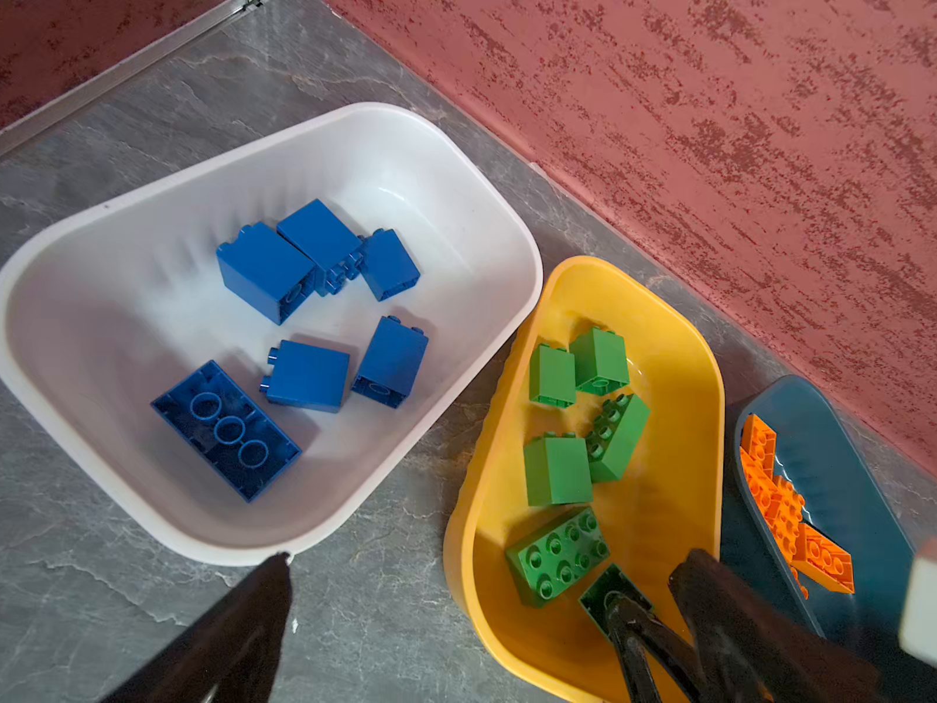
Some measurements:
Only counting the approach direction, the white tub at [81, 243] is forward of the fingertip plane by 10.9 centimetres.
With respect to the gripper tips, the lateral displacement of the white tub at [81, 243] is 17.0 centimetres to the left.
